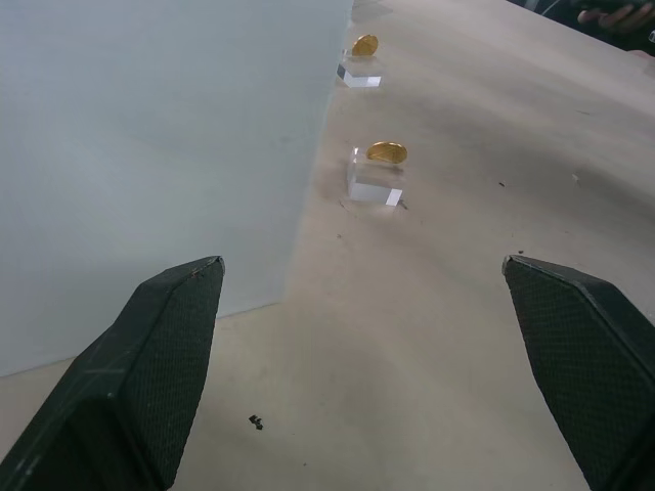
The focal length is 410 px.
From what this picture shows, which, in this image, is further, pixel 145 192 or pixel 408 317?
pixel 408 317

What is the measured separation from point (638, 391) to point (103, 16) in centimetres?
10.9

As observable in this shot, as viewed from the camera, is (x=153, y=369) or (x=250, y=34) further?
(x=250, y=34)

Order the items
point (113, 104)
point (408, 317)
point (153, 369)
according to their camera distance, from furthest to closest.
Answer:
point (408, 317)
point (113, 104)
point (153, 369)

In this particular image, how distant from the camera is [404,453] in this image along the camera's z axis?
5.29 inches

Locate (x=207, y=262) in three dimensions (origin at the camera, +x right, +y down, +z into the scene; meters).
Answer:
(-0.028, 0.003, 0.094)

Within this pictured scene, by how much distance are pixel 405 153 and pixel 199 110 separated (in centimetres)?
15.2

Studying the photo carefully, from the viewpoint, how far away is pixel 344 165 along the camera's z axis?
0.246 m

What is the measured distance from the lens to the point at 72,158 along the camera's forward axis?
86mm

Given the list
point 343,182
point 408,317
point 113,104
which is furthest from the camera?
point 343,182

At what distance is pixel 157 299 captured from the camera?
7.1 centimetres

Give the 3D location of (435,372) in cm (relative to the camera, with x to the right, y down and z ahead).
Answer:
(4.1, 4.9, 15.7)

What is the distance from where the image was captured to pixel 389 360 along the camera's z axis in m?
0.159

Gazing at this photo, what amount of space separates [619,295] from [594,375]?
0.015m

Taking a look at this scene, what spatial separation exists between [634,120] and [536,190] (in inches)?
8.80

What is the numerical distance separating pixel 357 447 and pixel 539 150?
10.59 inches

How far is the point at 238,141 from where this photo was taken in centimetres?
10.5

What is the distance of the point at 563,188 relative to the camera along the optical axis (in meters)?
0.276

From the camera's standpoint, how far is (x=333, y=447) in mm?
132

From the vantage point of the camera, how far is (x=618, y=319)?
6.6 cm

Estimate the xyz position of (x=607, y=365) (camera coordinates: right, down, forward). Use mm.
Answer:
(44, 19, 65)

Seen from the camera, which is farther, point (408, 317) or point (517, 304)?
point (408, 317)

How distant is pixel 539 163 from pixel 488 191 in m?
0.071
